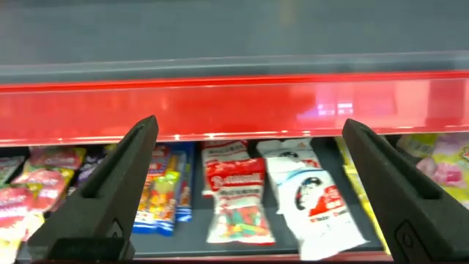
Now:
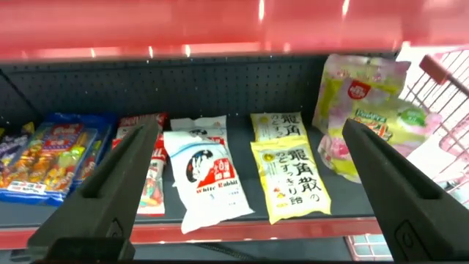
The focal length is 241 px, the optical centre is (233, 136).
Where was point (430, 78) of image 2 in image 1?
out of view
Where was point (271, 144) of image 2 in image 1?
hidden
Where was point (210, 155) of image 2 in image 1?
[319, 182]
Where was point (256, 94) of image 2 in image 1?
hidden
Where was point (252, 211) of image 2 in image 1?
[366, 240]
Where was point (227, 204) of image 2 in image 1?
[344, 233]
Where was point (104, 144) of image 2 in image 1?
[192, 166]
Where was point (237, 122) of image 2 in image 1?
[320, 142]
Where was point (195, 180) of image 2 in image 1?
[303, 207]
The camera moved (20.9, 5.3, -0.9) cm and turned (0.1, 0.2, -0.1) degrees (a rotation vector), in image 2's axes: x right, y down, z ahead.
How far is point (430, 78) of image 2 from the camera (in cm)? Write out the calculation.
Same point in image 1: out of view, so can't triangulate
Depth ≈ 46.7 cm
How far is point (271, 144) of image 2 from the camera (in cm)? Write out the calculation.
Same point in image 1: hidden, so can't triangulate
Depth ≈ 55.0 cm
